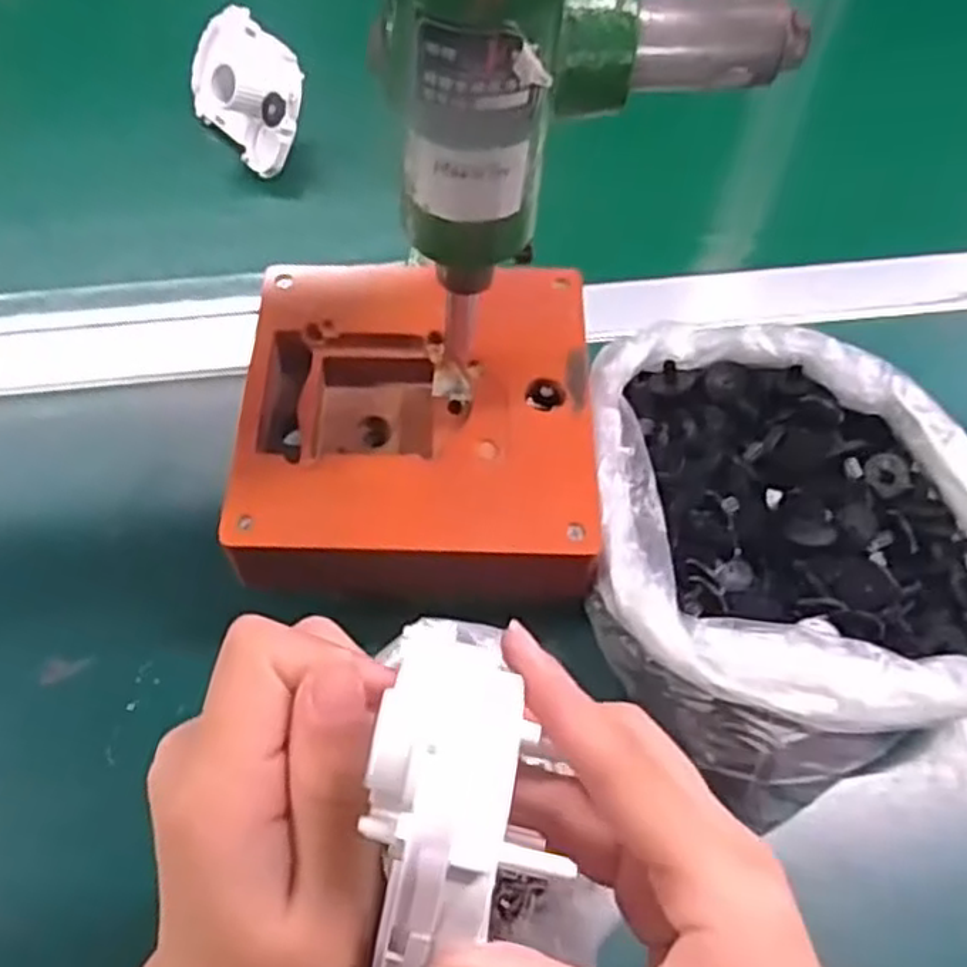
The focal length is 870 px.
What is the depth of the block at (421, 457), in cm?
38.6
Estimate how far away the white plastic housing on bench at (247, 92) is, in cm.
54.4
